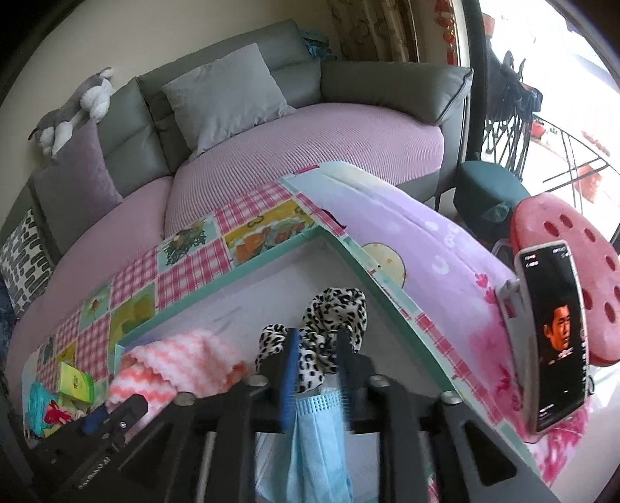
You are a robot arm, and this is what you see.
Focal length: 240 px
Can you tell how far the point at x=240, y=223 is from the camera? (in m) 0.334 metres, roughly.
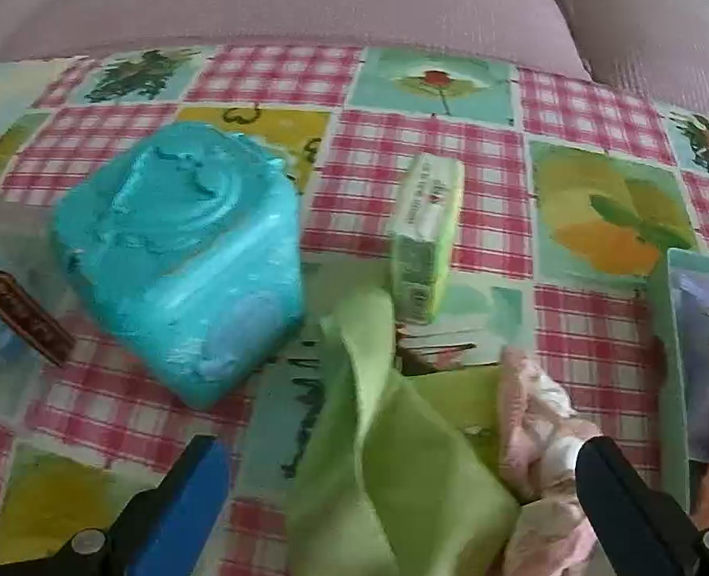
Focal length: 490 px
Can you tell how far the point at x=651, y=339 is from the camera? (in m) 0.215 metres, roughly.
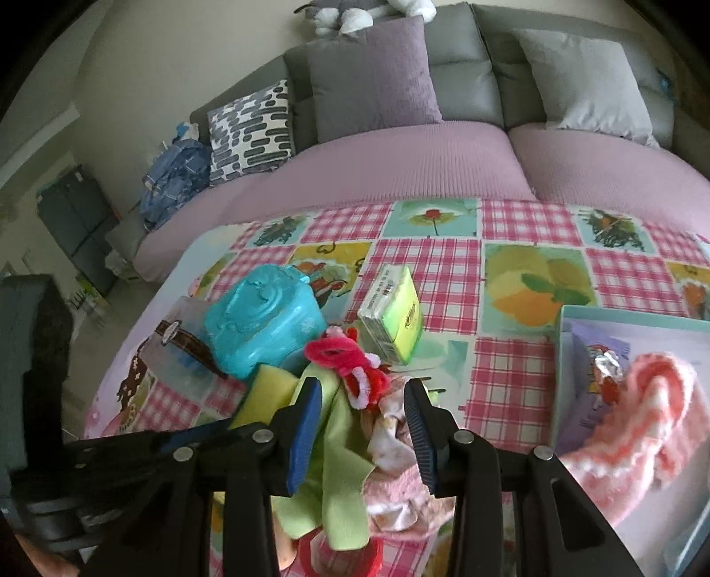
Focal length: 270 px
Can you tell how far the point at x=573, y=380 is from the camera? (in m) 0.128 metres, roughly.
